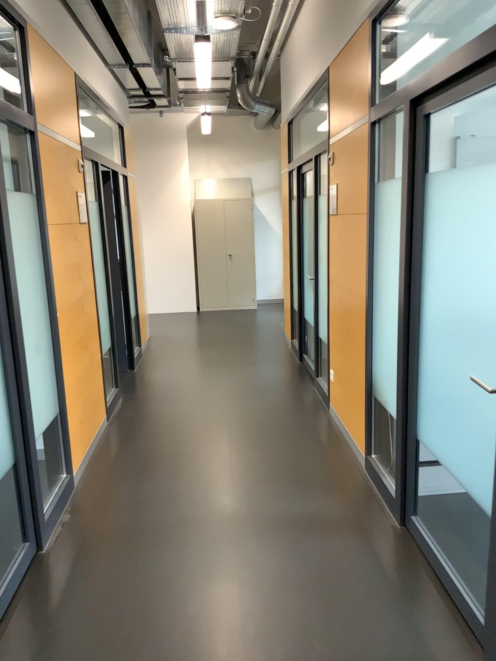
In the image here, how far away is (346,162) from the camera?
11.9 ft

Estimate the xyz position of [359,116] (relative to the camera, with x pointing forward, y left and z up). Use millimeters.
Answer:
(3398, -694, 1282)

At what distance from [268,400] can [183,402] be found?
74cm

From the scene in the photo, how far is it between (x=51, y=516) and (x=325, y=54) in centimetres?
377

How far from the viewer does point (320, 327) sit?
4707 millimetres

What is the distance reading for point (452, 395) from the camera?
222cm

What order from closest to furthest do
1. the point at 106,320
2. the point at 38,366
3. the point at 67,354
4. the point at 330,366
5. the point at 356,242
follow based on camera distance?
the point at 38,366
the point at 67,354
the point at 356,242
the point at 330,366
the point at 106,320

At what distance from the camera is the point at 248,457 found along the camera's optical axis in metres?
3.67

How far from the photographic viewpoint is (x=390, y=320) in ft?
10.1

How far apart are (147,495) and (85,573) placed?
2.35 ft

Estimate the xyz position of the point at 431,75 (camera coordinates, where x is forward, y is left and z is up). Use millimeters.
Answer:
(2037, -685, 922)

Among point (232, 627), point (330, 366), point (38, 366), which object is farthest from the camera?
point (330, 366)

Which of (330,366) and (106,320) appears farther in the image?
(106,320)

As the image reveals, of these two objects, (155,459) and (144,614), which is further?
(155,459)

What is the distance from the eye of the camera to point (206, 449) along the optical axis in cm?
381

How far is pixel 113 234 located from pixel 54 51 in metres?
1.79

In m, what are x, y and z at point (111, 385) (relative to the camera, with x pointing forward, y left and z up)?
(4.68, 1.16, -0.52)

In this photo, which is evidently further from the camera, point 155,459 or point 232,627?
point 155,459

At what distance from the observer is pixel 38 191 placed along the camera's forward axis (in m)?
2.95

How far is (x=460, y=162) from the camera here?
142 inches

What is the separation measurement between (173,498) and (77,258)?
5.28 feet

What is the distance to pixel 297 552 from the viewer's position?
2.62 metres

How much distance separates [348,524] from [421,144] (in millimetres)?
1893
